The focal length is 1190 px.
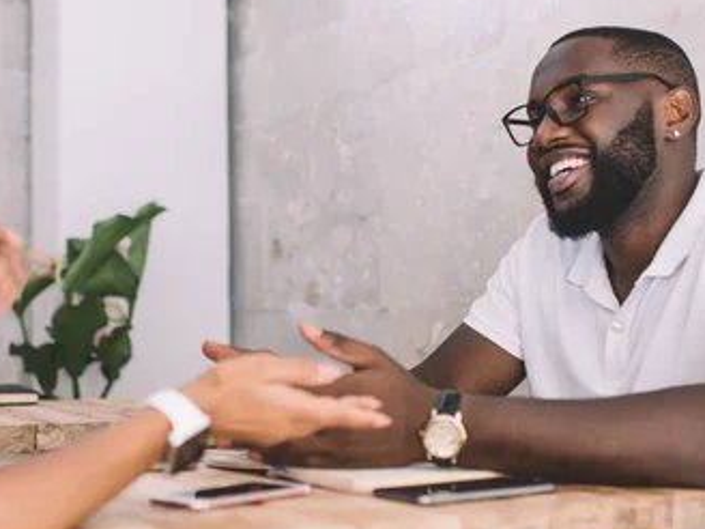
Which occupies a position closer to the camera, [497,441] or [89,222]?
[497,441]

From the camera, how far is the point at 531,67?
308 centimetres

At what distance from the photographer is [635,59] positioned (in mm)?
2051

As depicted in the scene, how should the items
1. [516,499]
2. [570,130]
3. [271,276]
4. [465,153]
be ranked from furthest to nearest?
[271,276] → [465,153] → [570,130] → [516,499]

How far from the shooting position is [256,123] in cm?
454

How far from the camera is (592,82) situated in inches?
79.5

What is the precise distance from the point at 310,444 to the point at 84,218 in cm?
333

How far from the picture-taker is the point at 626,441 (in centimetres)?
129

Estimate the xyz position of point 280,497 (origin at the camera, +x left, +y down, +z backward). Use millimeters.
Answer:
(75, 242, -1236)

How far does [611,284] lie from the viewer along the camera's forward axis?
2000mm

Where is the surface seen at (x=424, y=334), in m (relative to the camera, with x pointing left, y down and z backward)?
(-0.21, 0.20, -3.49)

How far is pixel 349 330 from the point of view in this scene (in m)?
3.89

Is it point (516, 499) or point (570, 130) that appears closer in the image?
point (516, 499)

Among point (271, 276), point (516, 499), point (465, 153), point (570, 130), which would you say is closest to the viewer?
point (516, 499)

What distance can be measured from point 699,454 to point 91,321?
295 cm

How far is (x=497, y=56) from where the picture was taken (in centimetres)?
323

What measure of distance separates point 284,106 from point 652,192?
2470 mm

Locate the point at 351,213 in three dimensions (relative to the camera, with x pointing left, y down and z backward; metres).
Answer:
(0.00, -0.16, -3.88)

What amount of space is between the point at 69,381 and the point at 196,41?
1.41 metres

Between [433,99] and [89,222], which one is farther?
[89,222]

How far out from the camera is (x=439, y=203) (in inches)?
136

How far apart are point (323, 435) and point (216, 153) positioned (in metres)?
3.43

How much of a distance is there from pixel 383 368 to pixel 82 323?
2.77 m
